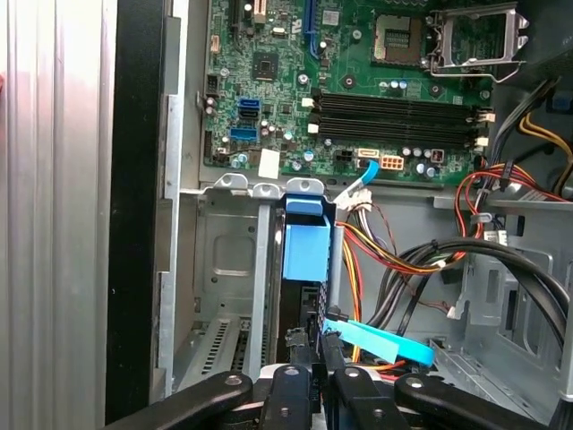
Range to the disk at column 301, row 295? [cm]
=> I'd estimate 17.3 centimeters.
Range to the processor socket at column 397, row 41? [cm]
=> I'd estimate 29.7 centimeters.
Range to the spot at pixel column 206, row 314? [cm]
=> I'd estimate 32.3 centimeters.
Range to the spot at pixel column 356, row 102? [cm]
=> I'd estimate 29.5 centimeters.
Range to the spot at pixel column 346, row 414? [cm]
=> I'd estimate 9.3 centimeters.
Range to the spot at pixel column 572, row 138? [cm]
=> I'd estimate 31.2 centimeters.
